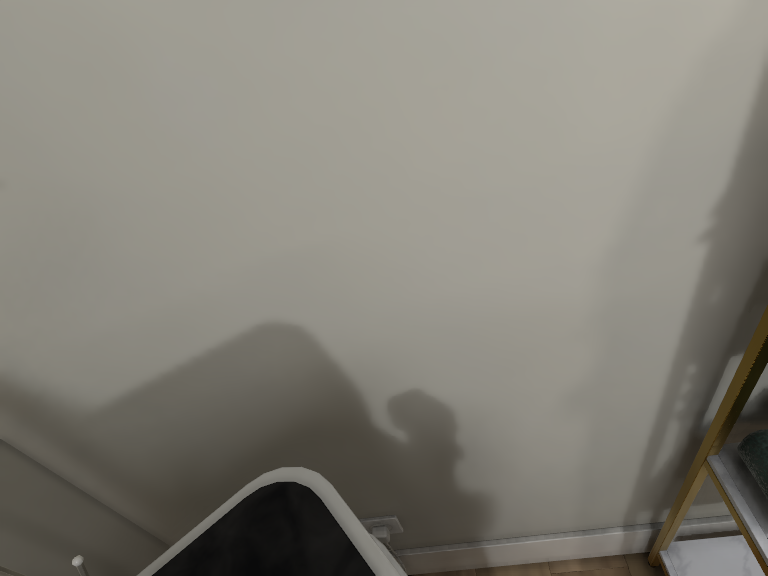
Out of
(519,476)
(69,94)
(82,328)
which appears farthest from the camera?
(519,476)

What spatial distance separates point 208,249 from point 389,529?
2.594 feet

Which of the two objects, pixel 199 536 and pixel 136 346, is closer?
pixel 199 536

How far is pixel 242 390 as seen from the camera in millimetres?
652

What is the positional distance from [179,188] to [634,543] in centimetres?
122.1

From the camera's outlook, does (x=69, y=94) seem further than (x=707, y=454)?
No

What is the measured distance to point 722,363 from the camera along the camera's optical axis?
632 mm

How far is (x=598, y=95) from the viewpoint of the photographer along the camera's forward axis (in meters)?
0.381

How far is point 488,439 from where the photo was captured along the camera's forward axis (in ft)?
2.491

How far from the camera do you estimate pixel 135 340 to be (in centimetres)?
57.6

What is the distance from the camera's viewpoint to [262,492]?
403 millimetres

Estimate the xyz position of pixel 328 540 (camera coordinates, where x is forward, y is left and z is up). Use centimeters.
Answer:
(36.0, 4.4, -20.0)

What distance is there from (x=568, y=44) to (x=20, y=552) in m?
1.014

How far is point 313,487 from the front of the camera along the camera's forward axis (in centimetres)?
39.8

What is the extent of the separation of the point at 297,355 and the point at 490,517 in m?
0.654

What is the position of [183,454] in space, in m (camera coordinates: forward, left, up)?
(0.772, 0.340, -0.282)

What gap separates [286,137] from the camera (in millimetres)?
400

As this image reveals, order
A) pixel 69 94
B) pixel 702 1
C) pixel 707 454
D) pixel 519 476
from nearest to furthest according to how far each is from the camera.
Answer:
pixel 702 1, pixel 69 94, pixel 707 454, pixel 519 476

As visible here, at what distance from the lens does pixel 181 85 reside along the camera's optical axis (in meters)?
0.369

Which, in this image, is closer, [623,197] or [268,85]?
[268,85]

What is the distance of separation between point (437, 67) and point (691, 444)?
783 mm

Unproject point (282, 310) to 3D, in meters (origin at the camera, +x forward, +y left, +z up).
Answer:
(0.545, 0.121, -0.027)

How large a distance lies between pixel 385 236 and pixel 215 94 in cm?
20.2
